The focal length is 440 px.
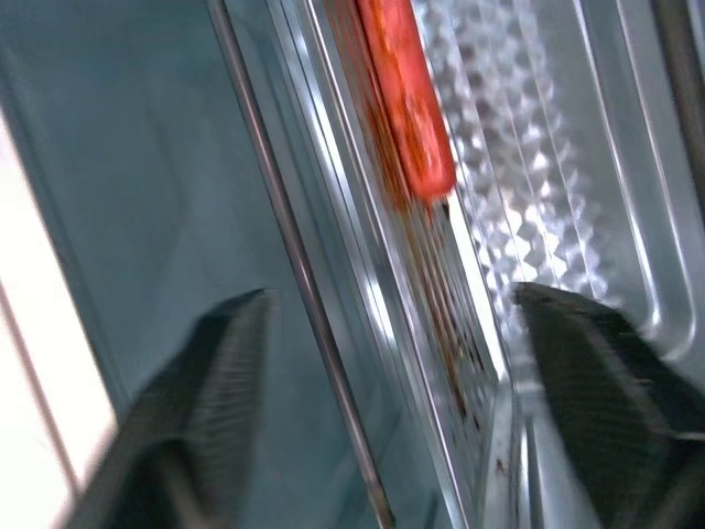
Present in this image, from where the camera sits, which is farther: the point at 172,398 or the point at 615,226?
the point at 615,226

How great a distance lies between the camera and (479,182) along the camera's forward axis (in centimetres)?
25.4

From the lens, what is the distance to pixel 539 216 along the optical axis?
25.0 cm

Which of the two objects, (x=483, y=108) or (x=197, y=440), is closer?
(x=197, y=440)

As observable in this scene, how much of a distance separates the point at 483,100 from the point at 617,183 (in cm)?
8.5

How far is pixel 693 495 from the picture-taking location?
0.190 ft

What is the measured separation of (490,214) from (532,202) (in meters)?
0.024

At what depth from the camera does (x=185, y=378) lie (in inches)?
2.67

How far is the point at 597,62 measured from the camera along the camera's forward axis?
8.41 inches

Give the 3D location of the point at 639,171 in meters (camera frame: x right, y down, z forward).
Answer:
(0.150, -0.048, 0.219)

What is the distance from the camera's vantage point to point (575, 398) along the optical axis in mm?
78

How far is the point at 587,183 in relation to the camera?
0.769 ft

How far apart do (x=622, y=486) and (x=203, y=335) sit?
0.239 ft

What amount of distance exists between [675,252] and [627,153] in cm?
5.6

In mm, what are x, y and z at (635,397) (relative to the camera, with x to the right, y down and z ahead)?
(42, 20, 63)

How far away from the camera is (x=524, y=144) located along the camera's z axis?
24.2 centimetres

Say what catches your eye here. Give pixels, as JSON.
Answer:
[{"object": "sausage tray", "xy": [441, 265]}, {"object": "red sausage", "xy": [405, 98]}]
